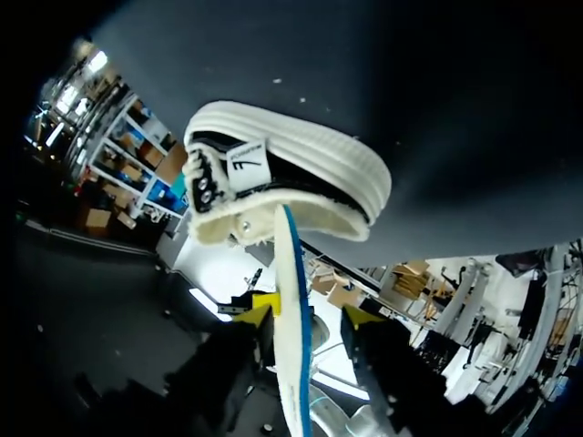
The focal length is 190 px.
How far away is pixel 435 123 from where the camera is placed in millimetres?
64

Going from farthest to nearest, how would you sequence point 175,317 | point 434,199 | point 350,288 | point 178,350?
point 175,317 → point 178,350 → point 350,288 → point 434,199

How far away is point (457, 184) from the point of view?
0.086 meters

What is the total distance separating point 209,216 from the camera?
0.130 metres

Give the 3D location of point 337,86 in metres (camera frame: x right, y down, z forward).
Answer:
(0.018, -0.079, 0.080)

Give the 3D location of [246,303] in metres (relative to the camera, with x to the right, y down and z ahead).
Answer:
(-0.078, 0.096, 0.239)

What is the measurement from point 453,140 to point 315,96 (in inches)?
3.26

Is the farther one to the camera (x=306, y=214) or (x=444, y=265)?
(x=444, y=265)

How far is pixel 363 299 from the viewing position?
2.942 meters

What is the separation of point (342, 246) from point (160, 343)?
12.523 feet

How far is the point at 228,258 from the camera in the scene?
3543mm

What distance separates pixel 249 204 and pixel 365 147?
0.290 feet

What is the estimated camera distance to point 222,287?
344.1 cm

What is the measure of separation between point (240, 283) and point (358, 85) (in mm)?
3722

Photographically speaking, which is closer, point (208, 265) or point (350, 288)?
point (350, 288)

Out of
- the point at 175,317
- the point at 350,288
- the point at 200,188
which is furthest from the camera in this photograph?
the point at 175,317

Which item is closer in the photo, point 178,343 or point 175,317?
point 178,343

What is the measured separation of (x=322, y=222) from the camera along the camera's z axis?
164 millimetres

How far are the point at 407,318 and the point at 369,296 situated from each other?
737mm

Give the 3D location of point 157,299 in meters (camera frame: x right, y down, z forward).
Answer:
(-3.140, 1.434, 3.002)

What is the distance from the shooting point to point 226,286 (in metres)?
3.439

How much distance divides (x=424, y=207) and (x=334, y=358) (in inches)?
146.00

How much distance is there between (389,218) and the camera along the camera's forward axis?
0.187 meters
